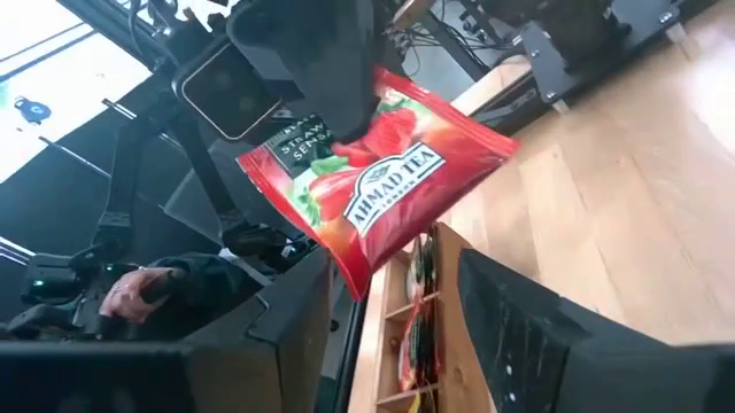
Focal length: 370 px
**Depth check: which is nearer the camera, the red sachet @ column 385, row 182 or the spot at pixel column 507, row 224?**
The red sachet @ column 385, row 182 is the nearer one.

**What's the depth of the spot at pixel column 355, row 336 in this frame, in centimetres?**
Maybe 45.8 cm.

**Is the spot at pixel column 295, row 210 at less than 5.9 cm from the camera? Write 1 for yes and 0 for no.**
0

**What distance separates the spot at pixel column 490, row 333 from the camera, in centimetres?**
Estimated at 8.5 cm.

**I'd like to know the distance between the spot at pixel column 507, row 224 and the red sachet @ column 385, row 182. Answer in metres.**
approx 0.289 m

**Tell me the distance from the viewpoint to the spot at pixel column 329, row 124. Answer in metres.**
Roughly 0.134 m.

